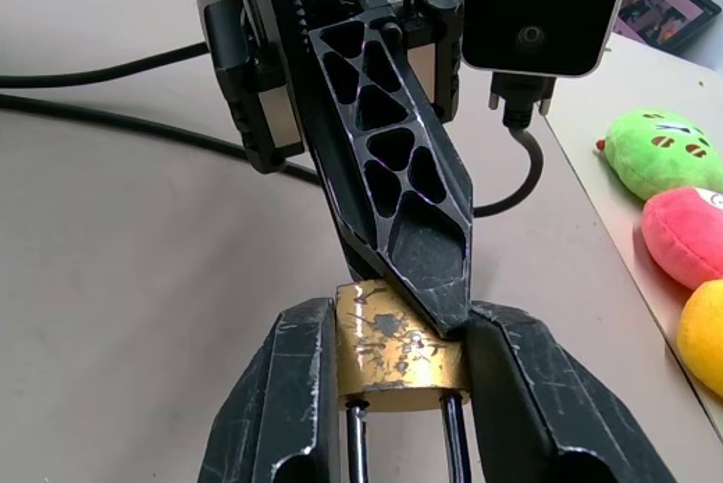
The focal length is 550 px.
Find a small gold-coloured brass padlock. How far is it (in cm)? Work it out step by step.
Position in the image: (390, 351)
Edge pixels: (400, 296), (404, 410)
Size in the image = √((404 − 400)² + (410 − 296)²) = 114 px
Real size ≈ 2.1 cm
Distance from the camera = focal length × real size / size in the image = 550 × 2.1 / 114 = 10.1 cm
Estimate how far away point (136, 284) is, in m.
0.20
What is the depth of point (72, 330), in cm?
18.4
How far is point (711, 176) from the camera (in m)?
0.37
